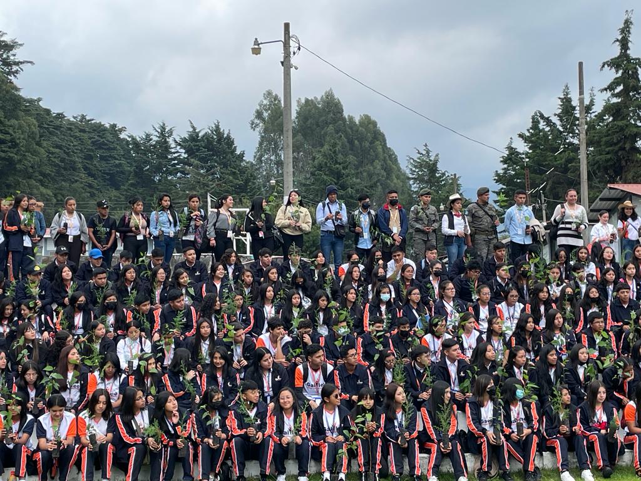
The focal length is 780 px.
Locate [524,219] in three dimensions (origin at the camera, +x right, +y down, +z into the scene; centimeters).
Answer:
(372, -38, 1425)

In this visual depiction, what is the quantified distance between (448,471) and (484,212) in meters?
6.14

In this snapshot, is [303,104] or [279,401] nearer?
[279,401]

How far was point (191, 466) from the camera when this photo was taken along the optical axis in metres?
9.16

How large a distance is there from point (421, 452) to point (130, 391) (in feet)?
11.7

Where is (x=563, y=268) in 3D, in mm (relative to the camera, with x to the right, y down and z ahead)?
(4263, 499, 13711)

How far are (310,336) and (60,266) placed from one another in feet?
14.2

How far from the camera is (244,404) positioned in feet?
31.2

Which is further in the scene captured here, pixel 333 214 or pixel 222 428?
pixel 333 214

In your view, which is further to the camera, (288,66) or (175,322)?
(288,66)

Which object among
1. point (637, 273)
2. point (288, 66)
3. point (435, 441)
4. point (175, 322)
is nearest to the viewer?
point (435, 441)

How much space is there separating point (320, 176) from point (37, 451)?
108ft

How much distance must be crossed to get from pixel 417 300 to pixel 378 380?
1.77 m

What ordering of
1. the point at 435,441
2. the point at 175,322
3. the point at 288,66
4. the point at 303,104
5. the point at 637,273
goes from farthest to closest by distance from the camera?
1. the point at 303,104
2. the point at 288,66
3. the point at 637,273
4. the point at 175,322
5. the point at 435,441

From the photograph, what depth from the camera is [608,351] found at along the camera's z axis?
11.2 m

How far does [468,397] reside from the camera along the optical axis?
9875 millimetres

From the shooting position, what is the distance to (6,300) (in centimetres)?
1139

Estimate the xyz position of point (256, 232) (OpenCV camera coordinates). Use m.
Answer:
(-1.18, -0.16, 14.41)

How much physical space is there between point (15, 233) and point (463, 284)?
779cm

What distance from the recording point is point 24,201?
550 inches

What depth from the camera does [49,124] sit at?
45188 mm

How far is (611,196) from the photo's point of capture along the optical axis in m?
23.1

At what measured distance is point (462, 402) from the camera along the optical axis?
9.88 metres
